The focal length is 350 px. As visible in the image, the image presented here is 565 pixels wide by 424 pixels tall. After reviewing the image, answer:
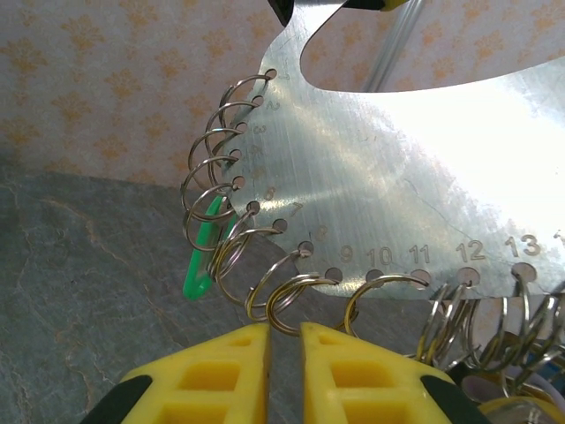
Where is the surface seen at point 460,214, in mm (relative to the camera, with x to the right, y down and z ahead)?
(38, 1, 76)

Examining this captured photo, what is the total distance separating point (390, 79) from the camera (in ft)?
2.785

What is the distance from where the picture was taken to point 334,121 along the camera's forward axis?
9.4 centimetres

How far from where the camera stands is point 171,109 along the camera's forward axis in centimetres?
67.9

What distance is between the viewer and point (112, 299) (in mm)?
392

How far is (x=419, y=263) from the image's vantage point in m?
0.076

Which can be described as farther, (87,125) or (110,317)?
(87,125)

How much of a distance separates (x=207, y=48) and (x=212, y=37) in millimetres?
21

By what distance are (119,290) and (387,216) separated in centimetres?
40.5

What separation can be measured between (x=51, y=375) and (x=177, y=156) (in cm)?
51.0

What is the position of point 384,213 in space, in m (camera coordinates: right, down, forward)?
(0.023, 0.001, 0.082)

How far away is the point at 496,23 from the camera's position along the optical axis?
0.643m

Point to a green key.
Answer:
(205, 256)

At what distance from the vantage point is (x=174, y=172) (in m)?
0.751

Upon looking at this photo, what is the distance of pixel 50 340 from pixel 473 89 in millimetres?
391

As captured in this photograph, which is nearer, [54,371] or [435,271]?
[435,271]

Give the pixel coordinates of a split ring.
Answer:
[287,298]

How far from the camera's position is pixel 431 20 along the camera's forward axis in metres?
0.757

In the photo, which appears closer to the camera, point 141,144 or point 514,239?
point 514,239
